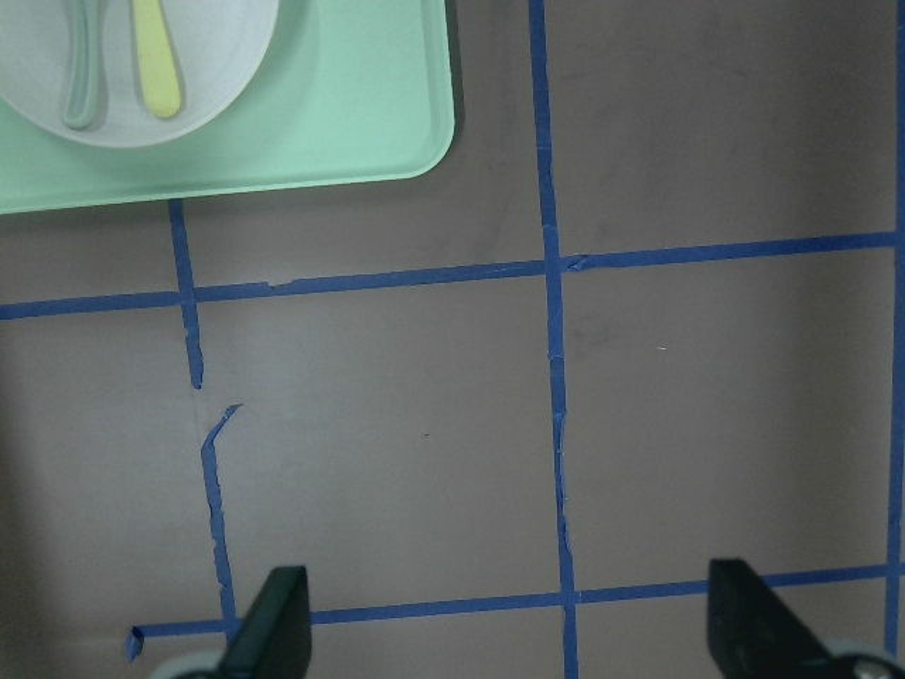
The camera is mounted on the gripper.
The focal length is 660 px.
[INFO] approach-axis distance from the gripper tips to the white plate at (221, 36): 26.9cm
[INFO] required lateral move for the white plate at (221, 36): Left
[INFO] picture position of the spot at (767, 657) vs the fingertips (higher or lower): Lower
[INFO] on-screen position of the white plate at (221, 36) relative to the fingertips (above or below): Above
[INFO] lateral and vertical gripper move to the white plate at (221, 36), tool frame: 16.0cm left, 22.0cm up
